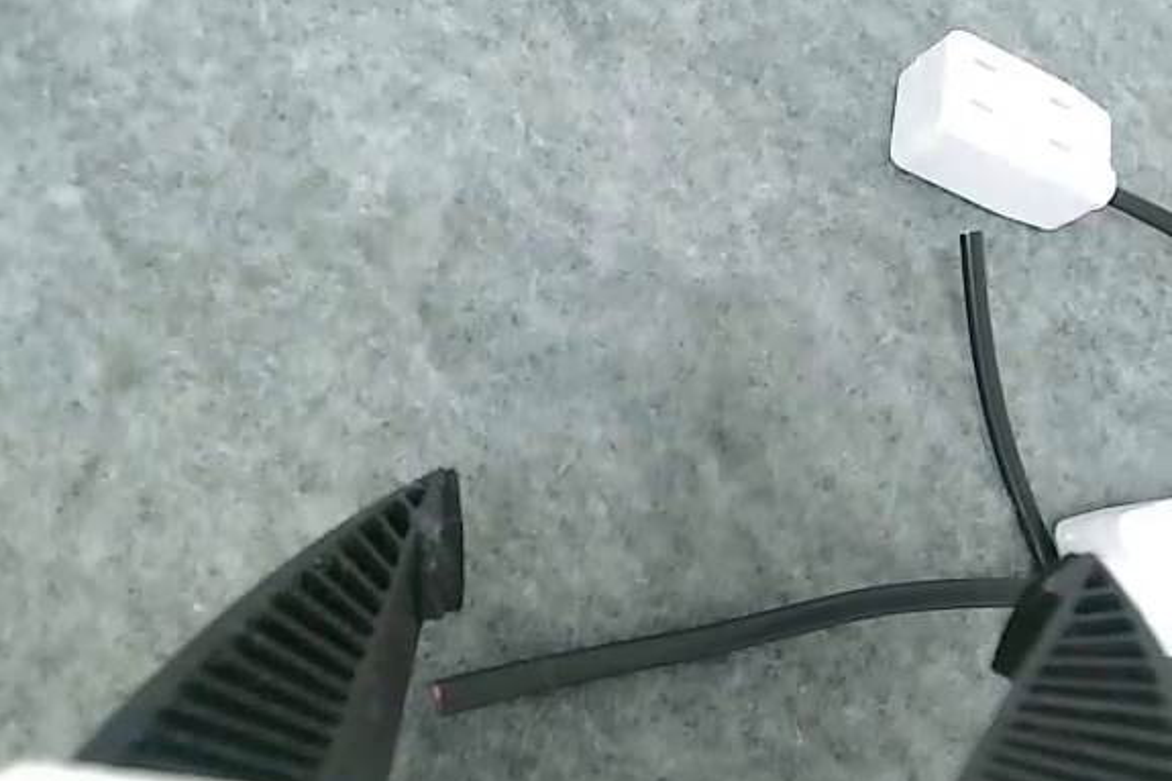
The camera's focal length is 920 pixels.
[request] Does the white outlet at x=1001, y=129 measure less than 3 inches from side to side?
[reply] Yes
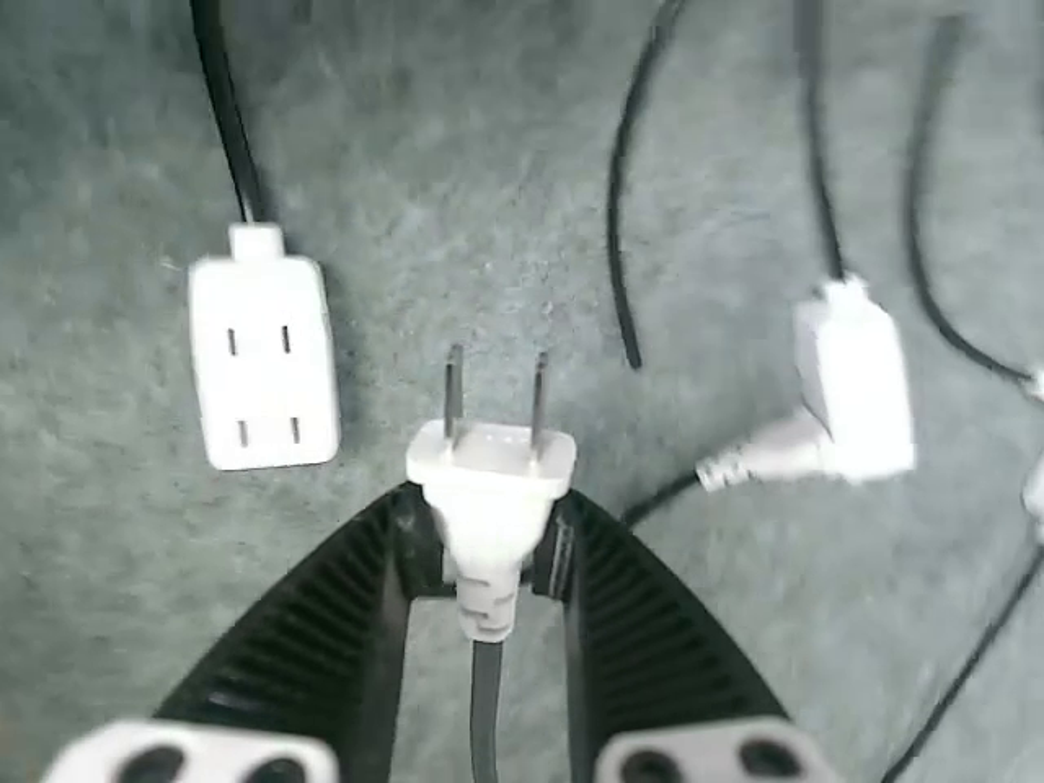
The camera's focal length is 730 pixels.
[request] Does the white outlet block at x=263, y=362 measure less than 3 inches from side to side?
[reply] Yes
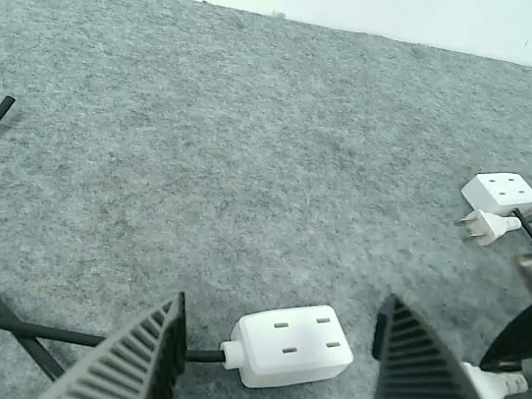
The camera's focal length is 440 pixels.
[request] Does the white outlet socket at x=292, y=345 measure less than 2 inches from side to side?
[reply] Yes
